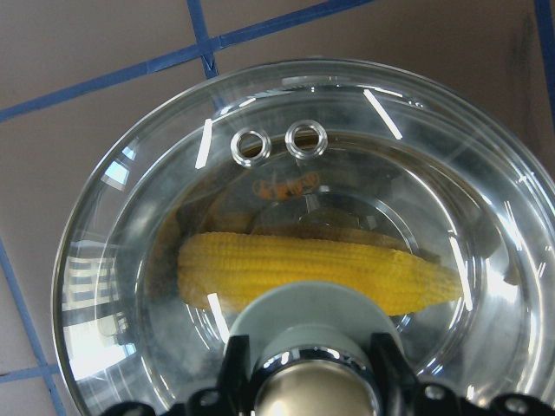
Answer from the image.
[request] please estimate depth for the surface at (375, 122)
I need it in millimeters. A rough figure will do.
[reply] Estimated at 191 millimeters.
[request] Looking at this photo, would you say the surface at (6, 335) is nearer to the camera than the surface at (415, 308)?
[reply] nope
[request] How much further away from here is the surface at (219, 269) than the surface at (473, 213)? I need it in millimeters. A rough figure will do.
[reply] by 43 millimeters
[request] What's the depth of the surface at (197, 224) in this frame? I need it in millimeters. A rough figure will do.
[reply] 233 millimeters from the camera.
[request] From this vantage point, how far off is the surface at (427, 334)? I need it in millimeters. A rough figure will do.
[reply] The camera is 247 millimeters from the surface at (427, 334).
[request] Using depth, how far is the surface at (375, 122) from the surface at (219, 269)? I need it in millimeters. A rough figure will do.
[reply] About 125 millimeters, straight-line.
[request] Measure how far the surface at (415, 308) and the surface at (6, 335) are from each other. I need it in millimeters. A rough figure will do.
[reply] About 387 millimeters apart.
[request] how far is the surface at (197, 224) from the surface at (427, 334) in real life
I need it in millimeters. A rough figure will do.
[reply] Approximately 156 millimeters.
